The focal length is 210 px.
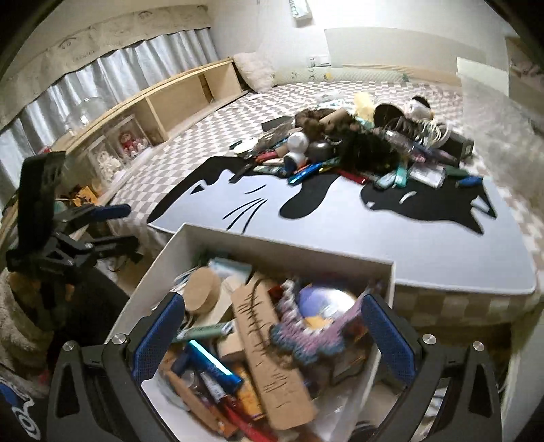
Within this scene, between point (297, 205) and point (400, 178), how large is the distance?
199 mm

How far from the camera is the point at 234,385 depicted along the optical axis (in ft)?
0.626

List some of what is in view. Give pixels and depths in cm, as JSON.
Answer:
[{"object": "white pillow", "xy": [253, 70], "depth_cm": 104.2}]

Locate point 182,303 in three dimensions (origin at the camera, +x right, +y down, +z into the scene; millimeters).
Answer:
(-51, 39, 105)

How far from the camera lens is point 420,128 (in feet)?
1.155

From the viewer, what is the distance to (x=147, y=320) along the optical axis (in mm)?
79

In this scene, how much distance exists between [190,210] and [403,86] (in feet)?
4.133

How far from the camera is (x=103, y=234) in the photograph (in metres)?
0.742

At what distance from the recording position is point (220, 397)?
18.3 centimetres

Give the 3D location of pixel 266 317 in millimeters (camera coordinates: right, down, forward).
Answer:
(-9, 88, 211)

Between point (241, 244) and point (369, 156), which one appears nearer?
point (241, 244)

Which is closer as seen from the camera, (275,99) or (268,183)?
(268,183)

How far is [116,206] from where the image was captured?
8.51 inches

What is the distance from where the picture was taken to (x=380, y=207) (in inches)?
11.74

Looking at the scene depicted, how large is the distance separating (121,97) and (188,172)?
82.2cm

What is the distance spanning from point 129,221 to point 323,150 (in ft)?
1.734

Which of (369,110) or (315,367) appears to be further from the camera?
(369,110)

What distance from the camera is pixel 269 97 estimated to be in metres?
1.026
